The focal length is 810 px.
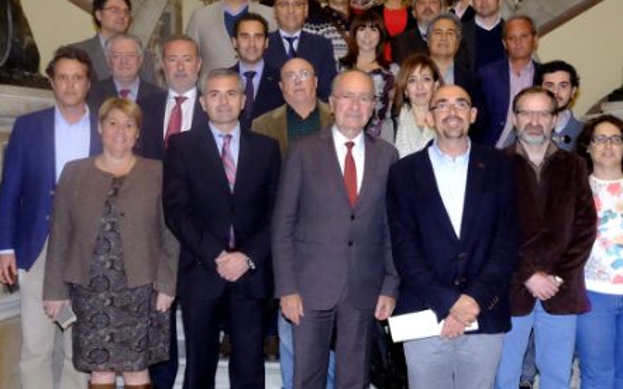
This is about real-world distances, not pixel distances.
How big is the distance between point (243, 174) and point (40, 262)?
1032mm

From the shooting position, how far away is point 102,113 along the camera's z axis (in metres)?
3.31

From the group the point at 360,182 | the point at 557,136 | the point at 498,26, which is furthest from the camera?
the point at 498,26

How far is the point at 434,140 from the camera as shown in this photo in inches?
127

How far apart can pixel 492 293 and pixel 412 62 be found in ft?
4.10

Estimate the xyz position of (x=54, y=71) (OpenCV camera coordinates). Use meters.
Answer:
(-1.12, -0.54, 3.58)

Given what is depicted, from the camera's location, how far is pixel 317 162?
3217mm

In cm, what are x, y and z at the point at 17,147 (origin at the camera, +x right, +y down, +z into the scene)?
(-129, -21, 358)

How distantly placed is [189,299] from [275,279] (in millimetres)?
371

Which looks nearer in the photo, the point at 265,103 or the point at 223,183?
the point at 223,183

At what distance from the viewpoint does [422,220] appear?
301 centimetres

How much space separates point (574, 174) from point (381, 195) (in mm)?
776

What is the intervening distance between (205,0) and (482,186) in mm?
5161

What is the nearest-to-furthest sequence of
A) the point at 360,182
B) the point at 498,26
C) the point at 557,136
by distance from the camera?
1. the point at 360,182
2. the point at 557,136
3. the point at 498,26

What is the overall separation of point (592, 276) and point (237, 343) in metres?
1.52

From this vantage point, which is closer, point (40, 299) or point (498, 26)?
point (40, 299)

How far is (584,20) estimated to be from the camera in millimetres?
6248

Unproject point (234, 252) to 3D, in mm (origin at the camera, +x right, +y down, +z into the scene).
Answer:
(-308, 235, 3240)

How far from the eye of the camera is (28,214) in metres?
3.59

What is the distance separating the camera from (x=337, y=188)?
3190 mm

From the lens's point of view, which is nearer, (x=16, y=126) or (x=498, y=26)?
(x=16, y=126)

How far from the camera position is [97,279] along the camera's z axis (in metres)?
3.24

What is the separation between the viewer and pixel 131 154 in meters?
3.48
